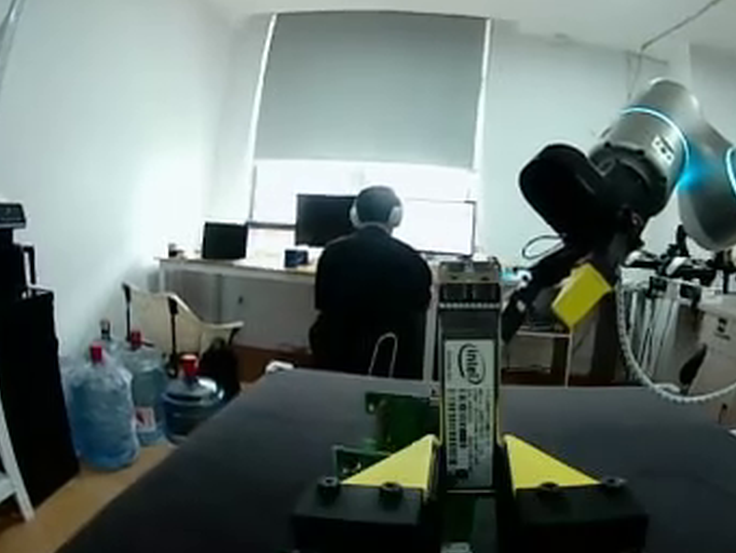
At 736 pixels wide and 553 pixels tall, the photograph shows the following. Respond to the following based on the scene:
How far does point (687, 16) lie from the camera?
6.654 feet

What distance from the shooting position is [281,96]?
3.195m

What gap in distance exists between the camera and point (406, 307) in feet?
6.307

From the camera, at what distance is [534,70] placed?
2.831 meters

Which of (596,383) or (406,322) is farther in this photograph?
(596,383)

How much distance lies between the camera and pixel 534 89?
2844 millimetres

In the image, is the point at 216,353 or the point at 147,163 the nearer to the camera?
the point at 216,353

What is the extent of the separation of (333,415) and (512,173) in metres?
2.711

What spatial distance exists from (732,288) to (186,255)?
347.5 cm

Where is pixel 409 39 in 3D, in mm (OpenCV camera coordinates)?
(227, -1694, 2950)

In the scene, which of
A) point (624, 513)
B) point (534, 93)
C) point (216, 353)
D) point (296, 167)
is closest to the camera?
point (624, 513)

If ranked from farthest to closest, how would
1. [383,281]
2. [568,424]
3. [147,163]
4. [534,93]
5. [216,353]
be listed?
[534,93]
[147,163]
[216,353]
[383,281]
[568,424]

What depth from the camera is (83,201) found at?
6.674 feet

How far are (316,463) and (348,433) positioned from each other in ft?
0.269

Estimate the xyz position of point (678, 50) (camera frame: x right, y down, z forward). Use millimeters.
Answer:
(2232, -1733, 2500)

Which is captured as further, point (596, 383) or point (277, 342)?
point (277, 342)

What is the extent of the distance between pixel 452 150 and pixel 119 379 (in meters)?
2.439

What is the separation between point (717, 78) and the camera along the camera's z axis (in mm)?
2390

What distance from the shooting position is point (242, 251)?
2.825m

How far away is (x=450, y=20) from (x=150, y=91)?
6.924ft

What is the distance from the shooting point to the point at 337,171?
3167 mm

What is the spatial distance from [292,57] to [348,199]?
127.9 cm

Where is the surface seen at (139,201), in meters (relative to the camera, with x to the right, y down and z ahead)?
(-1.427, -0.434, 2.517)
